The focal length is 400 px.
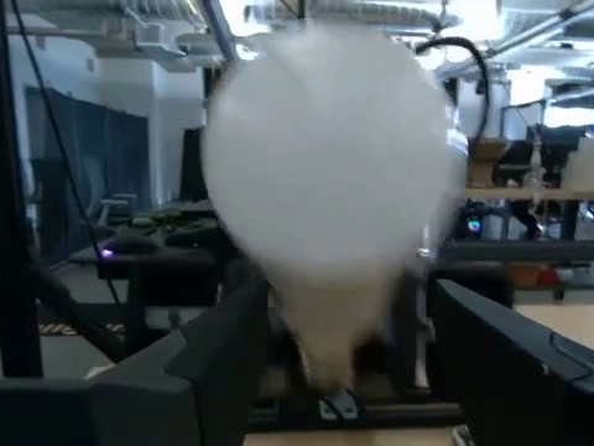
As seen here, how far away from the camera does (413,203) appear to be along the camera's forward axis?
3.08 inches

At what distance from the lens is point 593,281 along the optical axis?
2287 mm

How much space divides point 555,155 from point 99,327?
92.40 inches

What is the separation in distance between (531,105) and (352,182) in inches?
211.85

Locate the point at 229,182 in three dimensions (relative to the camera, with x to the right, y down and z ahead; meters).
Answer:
(-0.014, -0.008, 0.081)

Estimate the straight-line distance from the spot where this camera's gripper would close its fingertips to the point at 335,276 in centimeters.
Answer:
2.6

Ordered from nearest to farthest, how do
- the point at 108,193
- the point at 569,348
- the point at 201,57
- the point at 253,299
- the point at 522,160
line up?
the point at 569,348 < the point at 253,299 < the point at 522,160 < the point at 108,193 < the point at 201,57

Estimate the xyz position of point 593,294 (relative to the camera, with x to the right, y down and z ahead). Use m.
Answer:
(1.727, 0.415, 2.251)

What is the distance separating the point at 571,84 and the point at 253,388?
20.010ft

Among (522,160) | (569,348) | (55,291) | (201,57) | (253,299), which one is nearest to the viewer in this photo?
(569,348)

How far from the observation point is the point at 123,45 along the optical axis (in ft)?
16.32

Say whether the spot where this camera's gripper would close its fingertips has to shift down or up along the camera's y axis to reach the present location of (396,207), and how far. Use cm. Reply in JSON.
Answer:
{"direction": "up", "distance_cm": 2.2}

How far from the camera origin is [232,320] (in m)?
0.08

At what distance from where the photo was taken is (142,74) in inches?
200.72

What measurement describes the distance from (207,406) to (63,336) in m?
2.96

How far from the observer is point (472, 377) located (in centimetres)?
8.4

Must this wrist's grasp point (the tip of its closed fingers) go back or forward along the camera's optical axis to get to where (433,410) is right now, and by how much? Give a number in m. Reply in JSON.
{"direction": "forward", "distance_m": 0.468}

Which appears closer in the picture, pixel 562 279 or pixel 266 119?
pixel 266 119

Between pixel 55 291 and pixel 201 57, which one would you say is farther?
pixel 201 57

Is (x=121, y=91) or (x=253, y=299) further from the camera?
(x=121, y=91)

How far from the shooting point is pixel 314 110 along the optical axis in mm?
81

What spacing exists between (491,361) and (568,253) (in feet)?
8.23

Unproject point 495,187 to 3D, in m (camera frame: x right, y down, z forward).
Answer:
(1.054, -0.187, 2.082)

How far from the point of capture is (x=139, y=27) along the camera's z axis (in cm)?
469.8

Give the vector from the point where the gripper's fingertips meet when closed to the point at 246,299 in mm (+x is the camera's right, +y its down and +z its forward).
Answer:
(-26, -1, -17)

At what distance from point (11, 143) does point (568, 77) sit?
5950 millimetres

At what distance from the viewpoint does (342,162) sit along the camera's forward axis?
0.262ft
